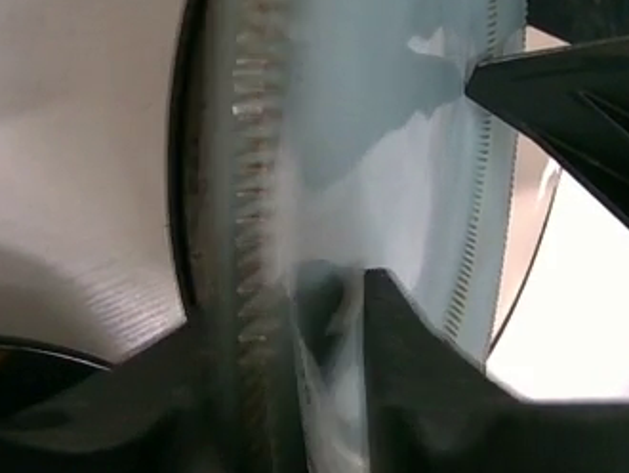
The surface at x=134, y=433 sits 6.7 cm from the camera.
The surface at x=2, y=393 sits 17.1 cm from the camera.
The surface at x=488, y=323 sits 27.9 cm from the camera.
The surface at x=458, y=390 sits 8.6 cm from the camera.
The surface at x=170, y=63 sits 18.8 cm from the camera.
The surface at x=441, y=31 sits 21.9 cm from the camera.
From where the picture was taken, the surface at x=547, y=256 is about 35.6 cm away.
